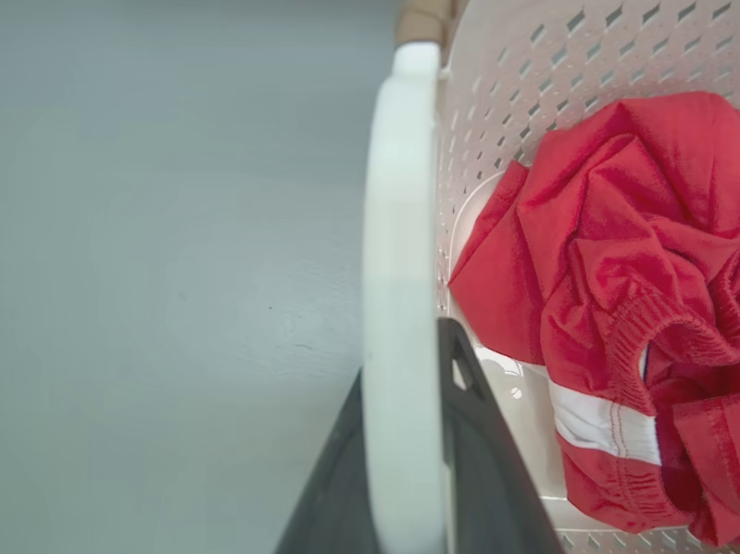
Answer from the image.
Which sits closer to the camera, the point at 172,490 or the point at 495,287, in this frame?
point at 495,287
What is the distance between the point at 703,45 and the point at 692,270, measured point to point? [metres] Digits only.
0.076
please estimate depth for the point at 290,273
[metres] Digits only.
0.238
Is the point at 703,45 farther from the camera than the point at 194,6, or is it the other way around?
point at 194,6
